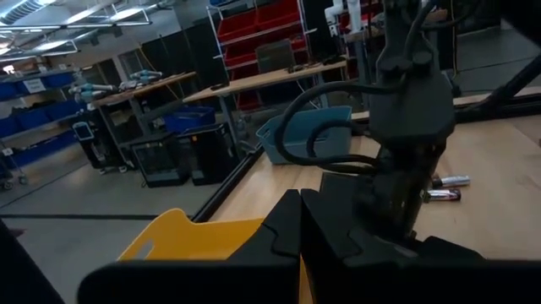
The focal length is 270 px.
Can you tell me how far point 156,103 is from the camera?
12.470 feet

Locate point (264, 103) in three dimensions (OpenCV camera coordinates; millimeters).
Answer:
(-107, -667, 3572)

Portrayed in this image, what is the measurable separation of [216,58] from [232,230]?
387.3 cm

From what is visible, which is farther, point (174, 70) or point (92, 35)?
point (92, 35)

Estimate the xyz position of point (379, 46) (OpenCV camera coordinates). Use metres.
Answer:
(0.996, -1.006, 2.538)

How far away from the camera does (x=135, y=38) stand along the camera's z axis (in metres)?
4.677

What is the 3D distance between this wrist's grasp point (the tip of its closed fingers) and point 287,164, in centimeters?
51.2

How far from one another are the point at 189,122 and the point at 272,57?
1282 mm

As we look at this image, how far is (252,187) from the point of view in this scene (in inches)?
22.29

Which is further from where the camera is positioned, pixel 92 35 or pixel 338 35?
pixel 92 35

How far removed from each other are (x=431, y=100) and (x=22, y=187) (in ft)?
17.207

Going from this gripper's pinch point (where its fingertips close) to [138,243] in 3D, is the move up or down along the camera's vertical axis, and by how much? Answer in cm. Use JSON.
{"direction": "down", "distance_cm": 8.9}

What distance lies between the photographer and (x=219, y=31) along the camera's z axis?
3.611 metres

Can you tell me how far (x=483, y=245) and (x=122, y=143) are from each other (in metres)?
3.793

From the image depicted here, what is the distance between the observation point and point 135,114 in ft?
11.101

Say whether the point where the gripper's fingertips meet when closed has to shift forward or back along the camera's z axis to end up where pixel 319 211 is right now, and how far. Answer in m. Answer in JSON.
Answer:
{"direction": "back", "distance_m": 0.026}

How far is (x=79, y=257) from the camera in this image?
1.996m

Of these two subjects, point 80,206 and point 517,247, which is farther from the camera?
point 80,206

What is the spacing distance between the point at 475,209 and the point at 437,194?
4.7 cm

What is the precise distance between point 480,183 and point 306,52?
3.245 meters

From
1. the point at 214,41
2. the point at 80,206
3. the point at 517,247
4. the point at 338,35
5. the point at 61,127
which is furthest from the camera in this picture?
the point at 61,127

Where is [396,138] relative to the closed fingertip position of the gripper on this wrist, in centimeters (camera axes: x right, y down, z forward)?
(8.6, -3.1, 10.2)

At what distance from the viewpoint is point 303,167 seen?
0.585 m

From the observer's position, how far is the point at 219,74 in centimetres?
394.6

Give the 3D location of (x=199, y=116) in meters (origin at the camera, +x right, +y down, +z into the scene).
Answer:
(-0.897, -0.461, 3.348)

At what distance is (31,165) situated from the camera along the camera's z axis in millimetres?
4039

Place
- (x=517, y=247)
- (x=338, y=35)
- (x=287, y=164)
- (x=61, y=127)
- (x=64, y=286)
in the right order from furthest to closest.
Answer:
(x=61, y=127)
(x=338, y=35)
(x=64, y=286)
(x=287, y=164)
(x=517, y=247)
